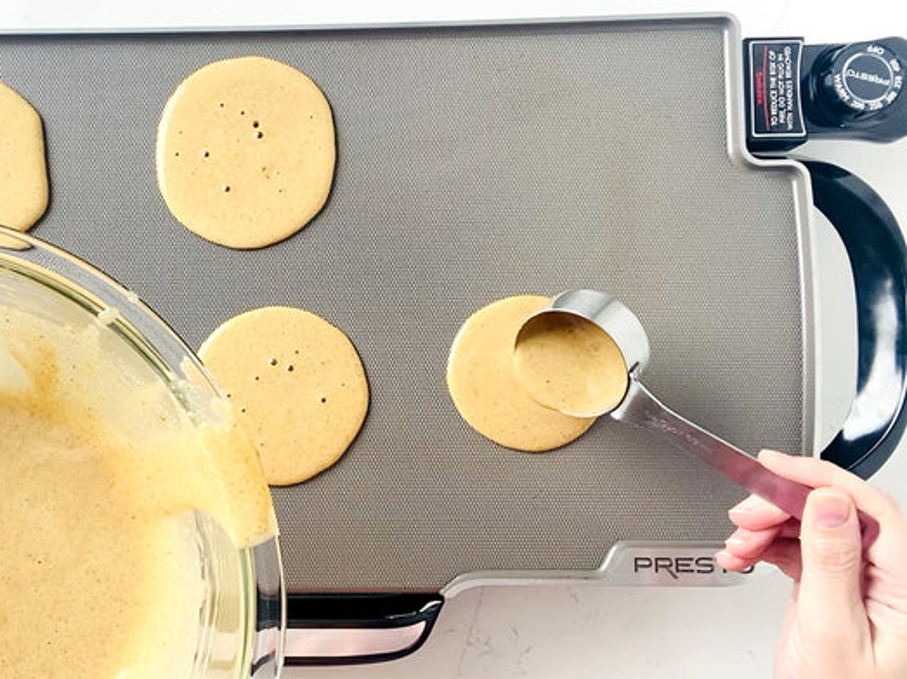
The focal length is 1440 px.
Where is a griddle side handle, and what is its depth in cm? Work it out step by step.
Position in the image: (358, 627)
Edge pixels: (287, 634), (436, 619)
Span in the image = √((436 − 287)² + (634 − 619)²) = 150 px
True span ≈ 7.5 cm
Distance = focal length × true span ÷ span in the image = 1440 × 7.5 ÷ 150 = 72.0 cm
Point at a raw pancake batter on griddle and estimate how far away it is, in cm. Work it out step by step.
Position in the image: (245, 151)
Edge pixels: (226, 245), (266, 59)
Span in the image = √((266 − 226)² + (245 − 59)²) = 190 px
True span ≈ 9.6 cm
Distance = focal length × true span ÷ span in the image = 1440 × 9.6 ÷ 190 = 72.8 cm
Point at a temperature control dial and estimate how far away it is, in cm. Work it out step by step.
Position in the image: (855, 84)
Edge pixels: (812, 109), (900, 59)
Span in the image = √((900 − 812)² + (109 − 59)²) = 101 px
True span ≈ 5.0 cm
Distance = focal length × true span ÷ span in the image = 1440 × 5.0 ÷ 101 = 71.3 cm
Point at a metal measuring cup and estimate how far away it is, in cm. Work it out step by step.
Position in the image: (668, 418)
Edge pixels: (554, 300), (869, 543)
Span in the image = √((869 − 554)² + (543 − 300)²) = 398 px
True span ≈ 19.3 cm
Distance = focal length × true span ÷ span in the image = 1440 × 19.3 ÷ 398 = 69.8 cm
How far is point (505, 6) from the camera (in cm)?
78.2
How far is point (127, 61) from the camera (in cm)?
73.4
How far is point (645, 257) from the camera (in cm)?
72.6
